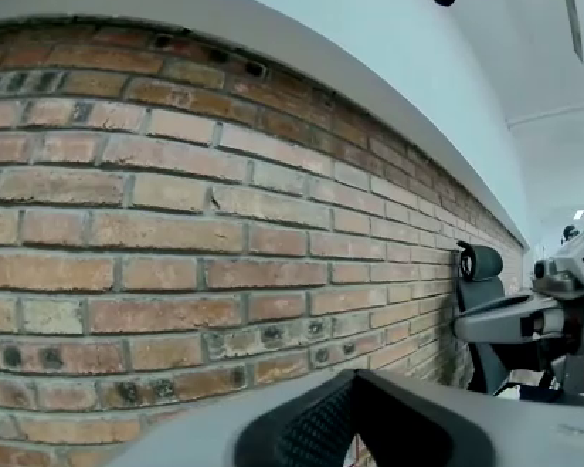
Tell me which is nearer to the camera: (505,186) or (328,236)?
(328,236)

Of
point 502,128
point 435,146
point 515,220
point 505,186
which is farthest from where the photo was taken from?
point 502,128

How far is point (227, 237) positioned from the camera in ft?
1.179

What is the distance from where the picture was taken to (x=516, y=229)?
1.247 metres

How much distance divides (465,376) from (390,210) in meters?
1.045

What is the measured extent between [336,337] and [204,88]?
1.821 feet

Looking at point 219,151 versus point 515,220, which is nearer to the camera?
point 219,151

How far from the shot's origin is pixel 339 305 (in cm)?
43.7

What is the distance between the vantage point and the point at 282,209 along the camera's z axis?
41.1 cm

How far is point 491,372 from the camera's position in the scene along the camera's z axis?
1.442 ft

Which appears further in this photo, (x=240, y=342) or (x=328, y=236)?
(x=328, y=236)

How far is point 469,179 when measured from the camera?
0.700 m

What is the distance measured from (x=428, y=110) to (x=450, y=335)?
847 millimetres

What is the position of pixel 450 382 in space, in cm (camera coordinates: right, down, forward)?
(68.2, 66.8, 63.9)

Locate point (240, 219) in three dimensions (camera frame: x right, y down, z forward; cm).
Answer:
(-8.7, -2.4, 37.3)

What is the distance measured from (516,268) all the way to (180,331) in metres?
3.216

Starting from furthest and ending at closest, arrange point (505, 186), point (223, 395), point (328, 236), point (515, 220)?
1. point (515, 220)
2. point (505, 186)
3. point (328, 236)
4. point (223, 395)

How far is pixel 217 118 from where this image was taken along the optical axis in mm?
374

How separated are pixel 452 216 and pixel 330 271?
70.5 cm

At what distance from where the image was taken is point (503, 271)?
4.102ft

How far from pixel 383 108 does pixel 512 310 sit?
1.706ft

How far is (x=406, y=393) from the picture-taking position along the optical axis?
2.48 inches

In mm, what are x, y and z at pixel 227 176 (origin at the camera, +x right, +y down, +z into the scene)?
(-110, -96, 372)
